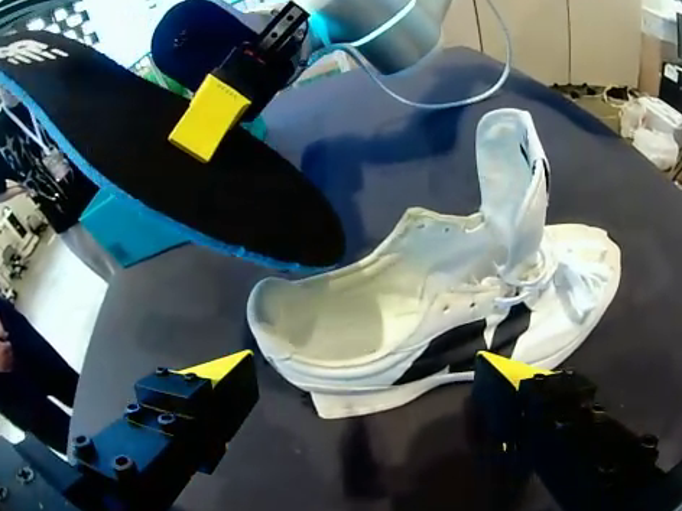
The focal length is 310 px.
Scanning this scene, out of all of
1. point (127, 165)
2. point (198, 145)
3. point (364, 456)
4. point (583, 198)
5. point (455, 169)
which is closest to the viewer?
point (127, 165)

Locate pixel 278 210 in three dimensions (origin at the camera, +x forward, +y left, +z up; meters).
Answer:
(0.128, 0.027, 0.019)

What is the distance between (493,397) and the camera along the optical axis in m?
0.083

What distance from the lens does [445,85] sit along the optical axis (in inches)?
22.47

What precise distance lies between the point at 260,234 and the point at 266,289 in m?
0.072

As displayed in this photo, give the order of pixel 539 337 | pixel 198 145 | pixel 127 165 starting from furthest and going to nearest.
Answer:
pixel 539 337 > pixel 198 145 > pixel 127 165

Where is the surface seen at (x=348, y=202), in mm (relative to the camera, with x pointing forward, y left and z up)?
(397, -10, 69)

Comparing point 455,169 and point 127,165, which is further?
point 455,169

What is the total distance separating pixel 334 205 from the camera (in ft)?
1.326

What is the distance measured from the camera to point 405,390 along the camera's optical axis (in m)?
0.202

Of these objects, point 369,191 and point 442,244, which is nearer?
point 442,244

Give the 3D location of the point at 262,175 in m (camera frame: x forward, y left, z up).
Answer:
(0.135, 0.037, 0.036)

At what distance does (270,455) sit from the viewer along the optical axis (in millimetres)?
217

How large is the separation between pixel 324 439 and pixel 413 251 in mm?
166

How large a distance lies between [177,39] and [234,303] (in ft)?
0.926

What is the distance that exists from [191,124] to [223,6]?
4.84 inches

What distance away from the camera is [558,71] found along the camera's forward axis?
1636 mm

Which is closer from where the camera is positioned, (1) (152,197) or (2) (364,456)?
(1) (152,197)

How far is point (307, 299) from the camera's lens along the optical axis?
198 millimetres

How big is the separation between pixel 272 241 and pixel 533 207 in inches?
3.99

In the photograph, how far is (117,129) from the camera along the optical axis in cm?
9.0

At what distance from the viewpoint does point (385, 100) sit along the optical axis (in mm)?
602

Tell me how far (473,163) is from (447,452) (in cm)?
34.7
